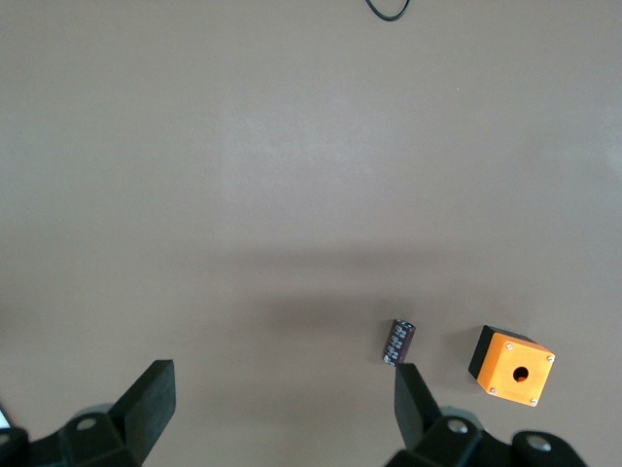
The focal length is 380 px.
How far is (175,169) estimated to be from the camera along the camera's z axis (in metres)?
0.53

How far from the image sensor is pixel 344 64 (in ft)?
1.68

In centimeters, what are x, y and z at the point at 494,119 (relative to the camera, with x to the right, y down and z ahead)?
(25.2, -16.1, 52.0)

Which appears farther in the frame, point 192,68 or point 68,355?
point 68,355

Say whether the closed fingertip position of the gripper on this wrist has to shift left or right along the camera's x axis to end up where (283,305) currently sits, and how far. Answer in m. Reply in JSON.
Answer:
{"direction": "left", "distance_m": 0.033}

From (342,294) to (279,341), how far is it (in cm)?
11.7

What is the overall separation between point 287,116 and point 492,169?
0.30 meters

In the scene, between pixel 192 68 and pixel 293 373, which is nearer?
pixel 192 68

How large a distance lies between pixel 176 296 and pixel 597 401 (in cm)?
65.3

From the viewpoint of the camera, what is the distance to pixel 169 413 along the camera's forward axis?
14.4cm

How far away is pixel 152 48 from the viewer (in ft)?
1.67

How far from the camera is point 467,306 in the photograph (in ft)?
1.80

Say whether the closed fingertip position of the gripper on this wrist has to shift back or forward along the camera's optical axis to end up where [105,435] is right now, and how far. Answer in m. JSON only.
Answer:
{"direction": "back", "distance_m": 0.061}

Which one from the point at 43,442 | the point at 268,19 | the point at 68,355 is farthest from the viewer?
the point at 68,355

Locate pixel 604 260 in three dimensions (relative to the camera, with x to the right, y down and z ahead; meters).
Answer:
(0.423, 0.037, 0.542)

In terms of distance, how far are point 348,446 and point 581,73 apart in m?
0.64

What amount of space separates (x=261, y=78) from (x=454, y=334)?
1.504ft

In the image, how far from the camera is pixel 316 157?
52.6 cm

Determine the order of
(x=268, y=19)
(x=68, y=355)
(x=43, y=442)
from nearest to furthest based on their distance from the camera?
(x=43, y=442) < (x=268, y=19) < (x=68, y=355)

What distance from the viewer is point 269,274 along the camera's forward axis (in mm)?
544

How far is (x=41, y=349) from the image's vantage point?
0.56 meters

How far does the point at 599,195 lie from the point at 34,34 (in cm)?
81.6

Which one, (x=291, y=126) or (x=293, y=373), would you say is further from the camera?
(x=293, y=373)

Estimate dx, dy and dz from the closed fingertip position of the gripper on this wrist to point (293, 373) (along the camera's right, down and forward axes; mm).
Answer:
(-18, 147, 398)

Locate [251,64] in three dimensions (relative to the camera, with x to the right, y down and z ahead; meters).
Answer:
(-0.085, -0.233, 0.512)

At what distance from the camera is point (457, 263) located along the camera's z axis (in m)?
0.54

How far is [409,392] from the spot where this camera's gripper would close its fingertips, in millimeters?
59
